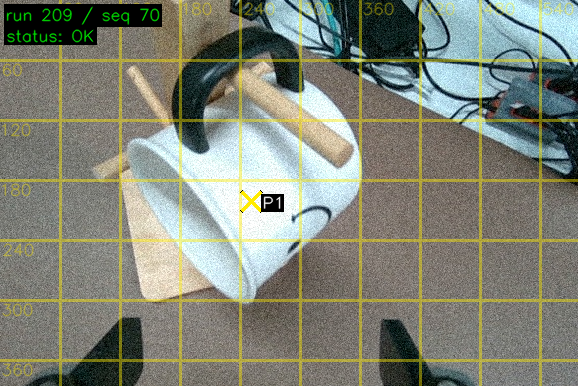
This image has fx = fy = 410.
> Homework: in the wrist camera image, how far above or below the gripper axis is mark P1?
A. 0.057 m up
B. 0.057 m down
A.
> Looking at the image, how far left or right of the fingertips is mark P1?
0.004 m to the left
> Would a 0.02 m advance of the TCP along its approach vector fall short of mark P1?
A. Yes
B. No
B.
